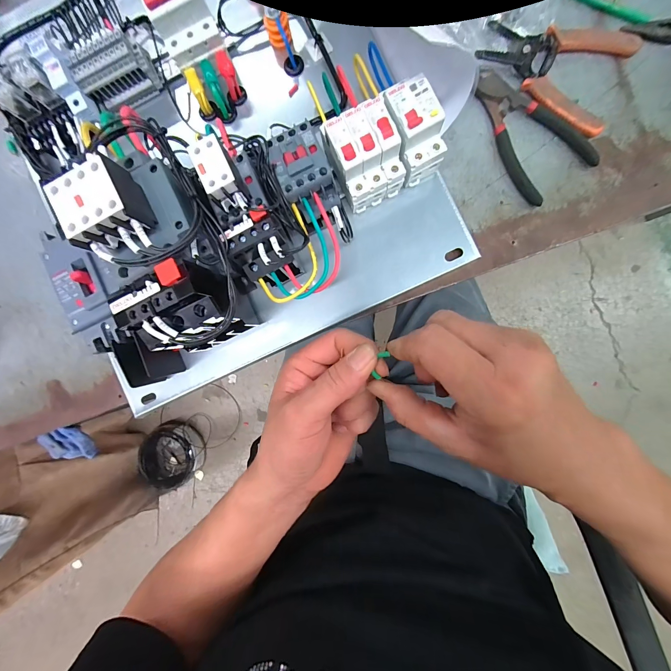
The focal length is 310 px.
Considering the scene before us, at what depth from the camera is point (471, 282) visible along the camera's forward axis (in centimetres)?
53.0

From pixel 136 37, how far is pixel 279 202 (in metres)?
0.307

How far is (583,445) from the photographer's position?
0.570ft

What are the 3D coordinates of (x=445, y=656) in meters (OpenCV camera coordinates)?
(0.073, 0.212, 0.204)

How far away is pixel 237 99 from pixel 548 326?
961 millimetres

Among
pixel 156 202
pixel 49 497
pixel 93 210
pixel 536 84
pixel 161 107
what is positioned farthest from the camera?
pixel 49 497

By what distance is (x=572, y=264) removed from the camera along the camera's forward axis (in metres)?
0.899

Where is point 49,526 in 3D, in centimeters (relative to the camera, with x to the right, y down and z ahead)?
(-67.4, 45.0, 72.7)

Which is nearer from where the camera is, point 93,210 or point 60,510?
point 93,210

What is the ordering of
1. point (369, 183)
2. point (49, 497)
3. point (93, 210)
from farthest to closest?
1. point (49, 497)
2. point (369, 183)
3. point (93, 210)

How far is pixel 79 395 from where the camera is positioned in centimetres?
37.9

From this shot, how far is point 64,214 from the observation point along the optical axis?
20.3 centimetres

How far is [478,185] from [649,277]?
92.7cm

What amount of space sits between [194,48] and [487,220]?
1.147ft

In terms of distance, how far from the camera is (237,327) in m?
0.289

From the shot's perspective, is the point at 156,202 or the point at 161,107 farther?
the point at 161,107

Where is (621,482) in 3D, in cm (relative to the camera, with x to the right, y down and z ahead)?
(16.3, 8.4, 17.6)

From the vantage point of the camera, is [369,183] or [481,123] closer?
[369,183]

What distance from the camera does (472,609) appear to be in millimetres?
226

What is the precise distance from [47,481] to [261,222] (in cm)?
90.7

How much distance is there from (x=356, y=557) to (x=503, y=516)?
0.198 metres

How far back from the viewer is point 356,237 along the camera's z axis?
1.111 feet

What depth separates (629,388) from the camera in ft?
2.939
